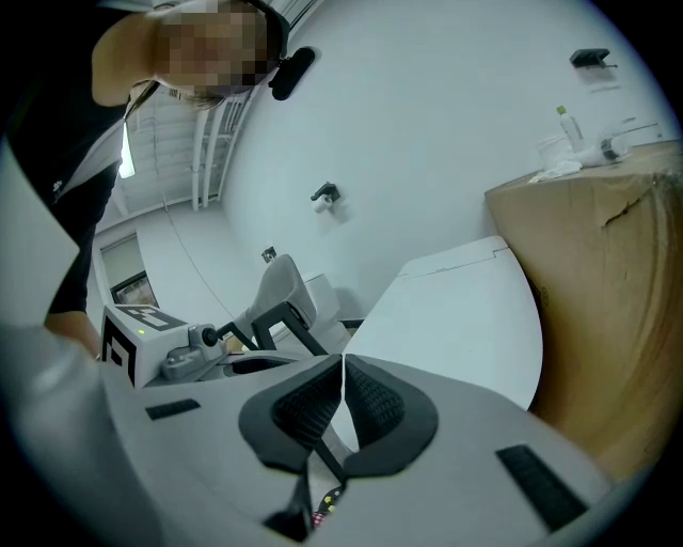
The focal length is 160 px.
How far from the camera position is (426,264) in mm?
578

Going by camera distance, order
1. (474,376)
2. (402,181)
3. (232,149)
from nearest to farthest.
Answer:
(474,376), (402,181), (232,149)

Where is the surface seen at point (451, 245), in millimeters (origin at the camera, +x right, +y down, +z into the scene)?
(548, -152, 717)

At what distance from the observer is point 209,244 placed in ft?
6.967

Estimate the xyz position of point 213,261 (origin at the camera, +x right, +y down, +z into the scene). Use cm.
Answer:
(-202.7, -22.2, 212.3)

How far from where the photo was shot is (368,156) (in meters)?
0.773

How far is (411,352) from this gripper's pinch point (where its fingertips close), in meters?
0.208

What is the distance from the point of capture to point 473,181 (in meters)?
0.539

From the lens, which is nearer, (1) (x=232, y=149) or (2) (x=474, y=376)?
(2) (x=474, y=376)

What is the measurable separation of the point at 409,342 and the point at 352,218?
885mm

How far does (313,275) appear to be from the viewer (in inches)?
45.17

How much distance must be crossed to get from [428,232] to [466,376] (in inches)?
29.98

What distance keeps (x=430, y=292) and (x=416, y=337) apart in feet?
0.532

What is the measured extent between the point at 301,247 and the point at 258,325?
3.906 ft

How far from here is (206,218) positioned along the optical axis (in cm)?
213.8

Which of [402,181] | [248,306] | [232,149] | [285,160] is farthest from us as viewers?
[248,306]

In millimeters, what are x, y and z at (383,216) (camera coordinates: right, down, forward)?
(232, -339, 881)

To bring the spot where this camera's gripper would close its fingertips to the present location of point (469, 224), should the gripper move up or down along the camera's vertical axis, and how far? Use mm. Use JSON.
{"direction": "up", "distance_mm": 291}

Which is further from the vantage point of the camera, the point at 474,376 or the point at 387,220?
the point at 387,220

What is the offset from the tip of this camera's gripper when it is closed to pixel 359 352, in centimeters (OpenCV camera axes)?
(4.0, 11.0, 21.5)

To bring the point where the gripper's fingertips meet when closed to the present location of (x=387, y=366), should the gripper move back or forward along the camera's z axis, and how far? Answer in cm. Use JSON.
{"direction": "back", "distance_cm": 2.1}

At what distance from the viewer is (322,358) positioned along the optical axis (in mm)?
100

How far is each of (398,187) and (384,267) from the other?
48.6 cm

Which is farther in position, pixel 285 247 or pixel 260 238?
pixel 260 238

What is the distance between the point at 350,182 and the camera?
0.906m

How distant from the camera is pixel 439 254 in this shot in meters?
0.589

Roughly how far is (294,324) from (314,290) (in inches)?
27.40
